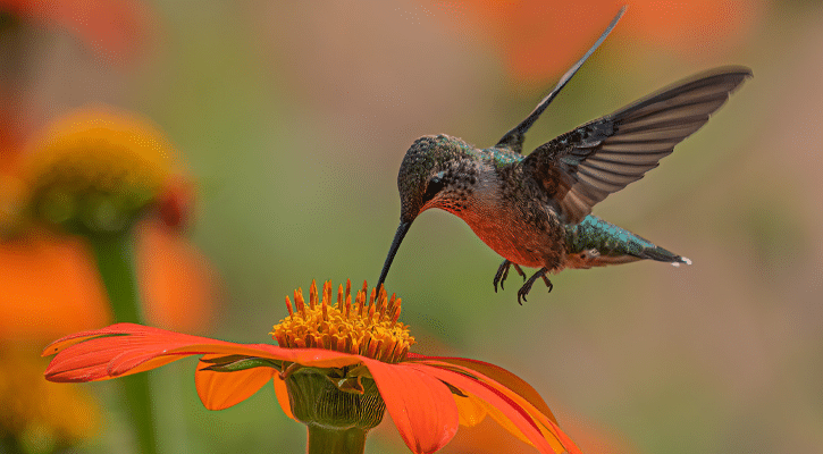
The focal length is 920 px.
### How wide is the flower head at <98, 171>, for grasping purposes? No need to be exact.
3 centimeters

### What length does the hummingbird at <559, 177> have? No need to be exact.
8 centimeters

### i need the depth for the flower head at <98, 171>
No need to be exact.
21 centimeters

